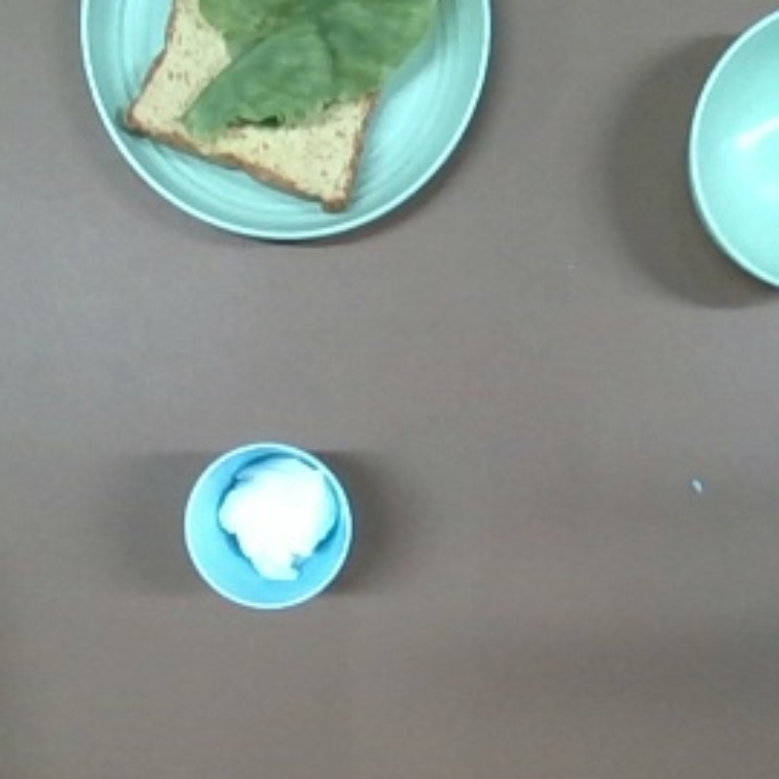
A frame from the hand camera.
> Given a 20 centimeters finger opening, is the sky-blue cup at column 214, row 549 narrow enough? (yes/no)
yes
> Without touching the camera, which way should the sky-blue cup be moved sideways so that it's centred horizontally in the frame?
right
